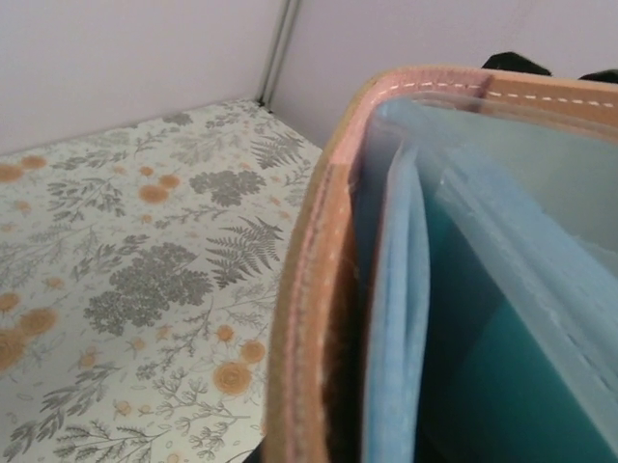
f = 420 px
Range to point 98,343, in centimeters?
It's roughly 44.2 cm from the lens.

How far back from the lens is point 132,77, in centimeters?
Somewhere near 68.0 cm.

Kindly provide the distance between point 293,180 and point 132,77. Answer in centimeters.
30.5 cm

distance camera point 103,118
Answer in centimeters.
Around 68.5 cm.

